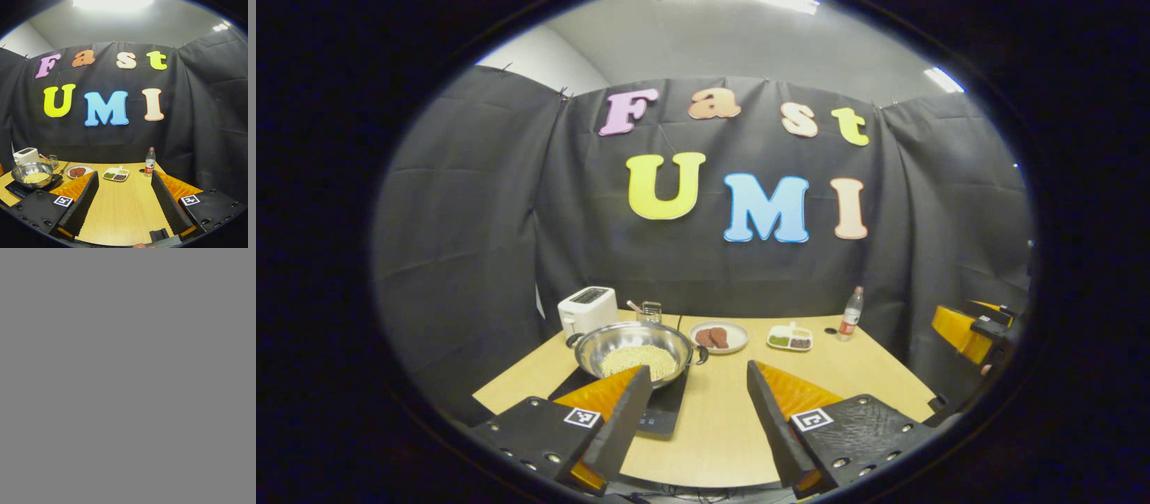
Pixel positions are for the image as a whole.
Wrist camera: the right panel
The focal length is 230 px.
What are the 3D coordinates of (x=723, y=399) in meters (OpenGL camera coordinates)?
(0.049, -0.404, -0.449)

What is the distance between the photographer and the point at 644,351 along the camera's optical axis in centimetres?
55.4

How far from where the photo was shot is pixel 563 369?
483 millimetres

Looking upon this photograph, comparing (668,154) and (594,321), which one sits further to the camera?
(668,154)

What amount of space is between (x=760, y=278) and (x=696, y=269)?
0.296m

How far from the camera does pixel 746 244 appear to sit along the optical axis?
0.964 metres

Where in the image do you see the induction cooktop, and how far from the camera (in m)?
(664,410), 0.357 m

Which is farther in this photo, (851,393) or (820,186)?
(820,186)

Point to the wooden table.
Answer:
(870,382)

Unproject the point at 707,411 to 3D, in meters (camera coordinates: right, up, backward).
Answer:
(0.012, -0.409, -0.402)

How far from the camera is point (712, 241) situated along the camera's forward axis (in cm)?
96.8

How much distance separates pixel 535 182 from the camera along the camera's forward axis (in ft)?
2.981

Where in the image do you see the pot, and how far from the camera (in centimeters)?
(634,349), 55.6 centimeters

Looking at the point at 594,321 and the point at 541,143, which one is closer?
the point at 594,321

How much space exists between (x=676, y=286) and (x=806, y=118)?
1173 mm

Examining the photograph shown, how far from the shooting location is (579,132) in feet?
2.975

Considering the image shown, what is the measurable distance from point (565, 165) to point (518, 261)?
61.1 cm

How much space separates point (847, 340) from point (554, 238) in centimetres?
145.8

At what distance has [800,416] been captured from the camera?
0.069m

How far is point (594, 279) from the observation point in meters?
1.010

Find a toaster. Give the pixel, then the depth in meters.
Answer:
[588,309], 0.616 meters
